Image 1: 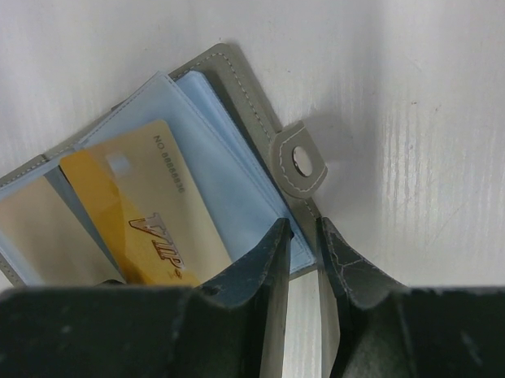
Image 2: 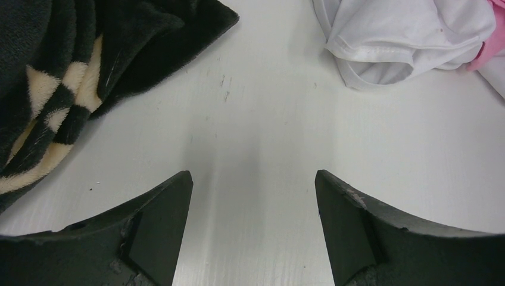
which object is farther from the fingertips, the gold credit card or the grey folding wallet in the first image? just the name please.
gold credit card
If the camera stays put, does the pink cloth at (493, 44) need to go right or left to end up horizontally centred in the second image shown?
left
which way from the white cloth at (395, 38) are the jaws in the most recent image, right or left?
left
